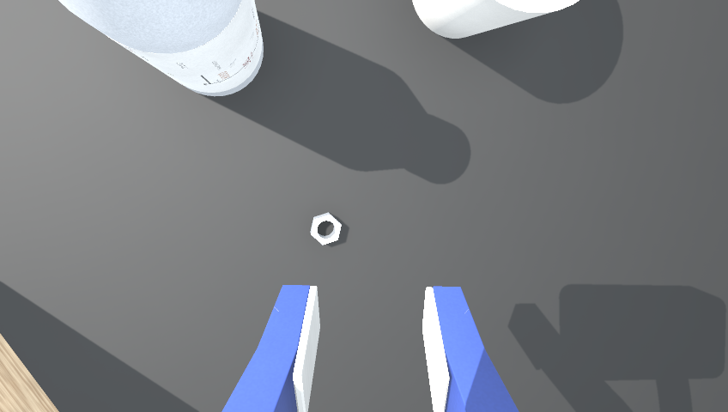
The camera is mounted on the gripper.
Q1. Q: in the gripper frame, how should the end effector translate to align with the spot at pixel x=57, y=346 (inches)? A rough figure will do. Just the number. Use signs: + is right and down.
A1. (-7, 3)

Q2. Is the arm lined up on the nut, give or take 1.5 inches? Write 1 for yes and 0 for no.
A2. 0

Q3. Could you say whether the spot at pixel x=666, y=313 or the spot at pixel x=380, y=63 is closer to the end effector tips?
A3. spot at pixel x=380, y=63

Q4. How far ahead along the tool axis is the nut from the TCP (inches)? A rough figure will do. Just the number.
A4. 4

Q5. If we only count the gripper's forward direction, how far is the spot at pixel x=57, y=346 from the fingertips (inches)? A rough figure will do. Just the number.
A5. 2

